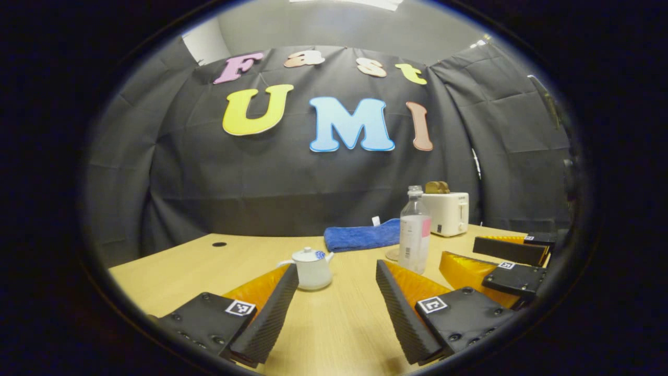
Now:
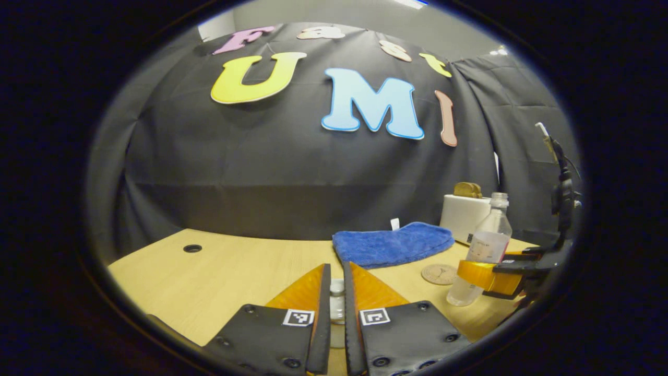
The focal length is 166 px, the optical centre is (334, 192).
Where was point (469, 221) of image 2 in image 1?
[439, 214]
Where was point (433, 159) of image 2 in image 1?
[407, 164]
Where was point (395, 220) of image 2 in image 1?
[376, 218]
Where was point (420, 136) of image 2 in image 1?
[391, 147]
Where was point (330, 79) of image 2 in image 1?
[314, 108]
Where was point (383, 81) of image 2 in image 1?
[358, 103]
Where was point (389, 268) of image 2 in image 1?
[361, 251]
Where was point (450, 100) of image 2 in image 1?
[423, 107]
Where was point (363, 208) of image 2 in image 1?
[348, 209]
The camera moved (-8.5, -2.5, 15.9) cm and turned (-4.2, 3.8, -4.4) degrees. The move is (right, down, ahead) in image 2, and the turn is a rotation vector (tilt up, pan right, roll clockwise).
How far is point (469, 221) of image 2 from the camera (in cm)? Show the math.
Match in image 1: (439, 214)
Lens distortion: too large to triangulate
Depth ≈ 37.5 cm
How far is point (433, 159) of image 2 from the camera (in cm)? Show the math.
Match in image 1: (407, 164)
Lens distortion: too large to triangulate
Depth ≈ 54.3 cm
